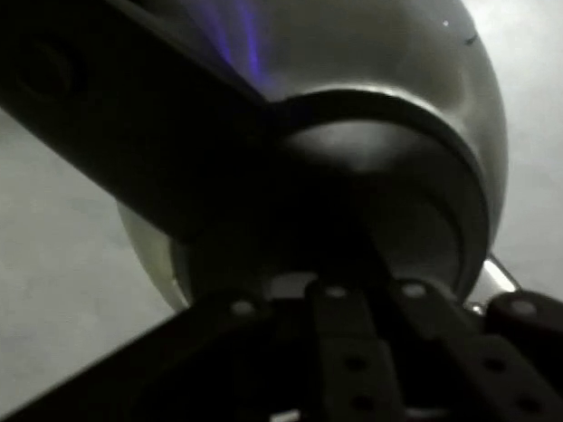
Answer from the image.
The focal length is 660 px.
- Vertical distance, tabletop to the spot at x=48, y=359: 0 cm
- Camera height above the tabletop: 37 cm
